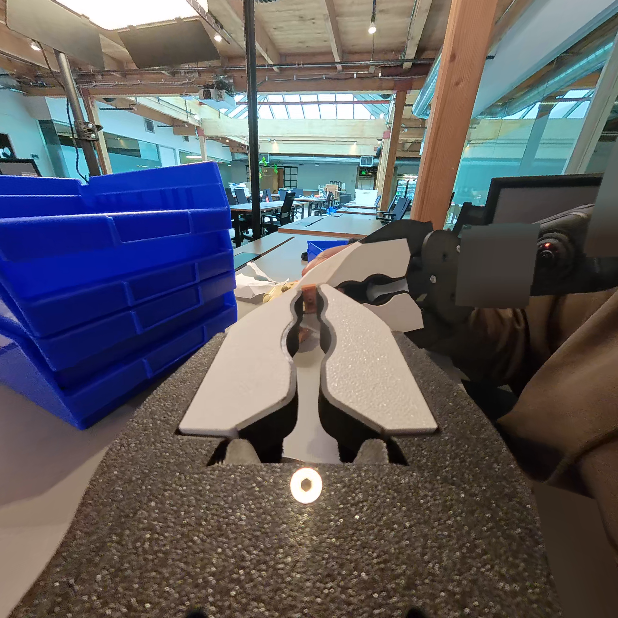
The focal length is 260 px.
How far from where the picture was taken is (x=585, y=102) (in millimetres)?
2900

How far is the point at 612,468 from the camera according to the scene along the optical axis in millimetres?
178

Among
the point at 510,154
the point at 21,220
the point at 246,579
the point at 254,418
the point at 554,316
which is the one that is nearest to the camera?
the point at 246,579

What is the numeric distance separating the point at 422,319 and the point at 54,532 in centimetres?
27.2

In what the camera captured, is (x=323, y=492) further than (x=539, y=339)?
No

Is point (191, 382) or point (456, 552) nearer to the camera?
point (456, 552)

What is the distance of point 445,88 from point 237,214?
138.92 inches

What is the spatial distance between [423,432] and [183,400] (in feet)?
0.206

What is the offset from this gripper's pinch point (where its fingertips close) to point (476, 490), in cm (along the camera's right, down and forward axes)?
(3.5, 4.6, -9.2)

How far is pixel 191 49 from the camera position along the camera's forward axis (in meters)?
0.587

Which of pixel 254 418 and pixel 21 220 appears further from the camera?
pixel 21 220

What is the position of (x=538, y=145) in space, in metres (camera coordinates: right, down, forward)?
(2.854, -2.044, 3.231)

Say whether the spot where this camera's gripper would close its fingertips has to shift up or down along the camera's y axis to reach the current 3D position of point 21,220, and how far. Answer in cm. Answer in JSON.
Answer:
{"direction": "up", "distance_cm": 4.3}

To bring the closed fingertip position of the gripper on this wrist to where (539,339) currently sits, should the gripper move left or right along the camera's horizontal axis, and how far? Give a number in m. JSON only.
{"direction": "right", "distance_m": 0.259}

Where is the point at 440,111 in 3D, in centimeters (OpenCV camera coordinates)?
(67.2, -101.3, 132.8)

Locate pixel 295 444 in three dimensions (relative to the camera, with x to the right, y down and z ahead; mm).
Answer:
(-11, 119, 227)

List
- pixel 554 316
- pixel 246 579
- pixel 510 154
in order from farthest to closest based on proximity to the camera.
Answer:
pixel 510 154
pixel 554 316
pixel 246 579

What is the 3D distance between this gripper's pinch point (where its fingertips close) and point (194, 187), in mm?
262

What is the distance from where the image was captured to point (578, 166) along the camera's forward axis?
2.147m

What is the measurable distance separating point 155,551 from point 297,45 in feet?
22.117

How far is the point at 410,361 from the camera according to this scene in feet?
0.271

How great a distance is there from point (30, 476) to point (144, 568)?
0.250 meters

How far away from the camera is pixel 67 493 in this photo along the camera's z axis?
18.3 centimetres

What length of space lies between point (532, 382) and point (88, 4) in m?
0.969

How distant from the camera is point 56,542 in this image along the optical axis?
0.156m

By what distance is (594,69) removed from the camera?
2642 mm

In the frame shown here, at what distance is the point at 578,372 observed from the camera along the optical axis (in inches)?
8.68
